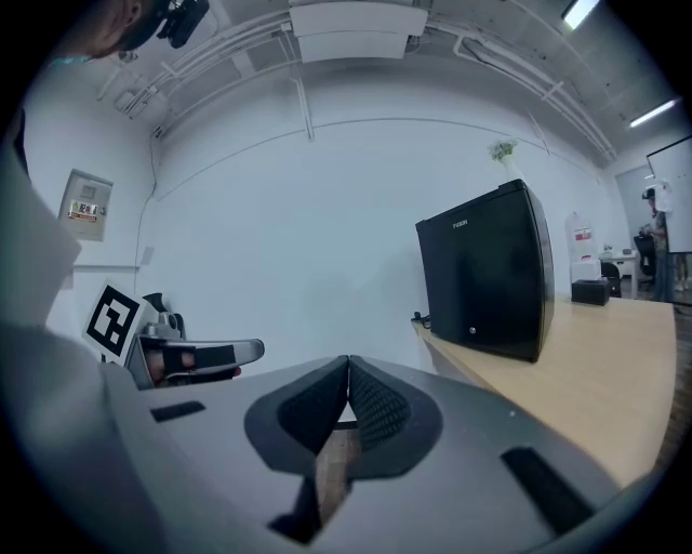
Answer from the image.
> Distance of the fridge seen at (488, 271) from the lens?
about 15.3 inches
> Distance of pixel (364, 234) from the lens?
about 36.1 inches
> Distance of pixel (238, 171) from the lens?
about 37.1 inches
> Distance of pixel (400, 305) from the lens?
about 35.8 inches
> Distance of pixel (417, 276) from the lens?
about 35.7 inches
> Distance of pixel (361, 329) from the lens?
about 36.2 inches
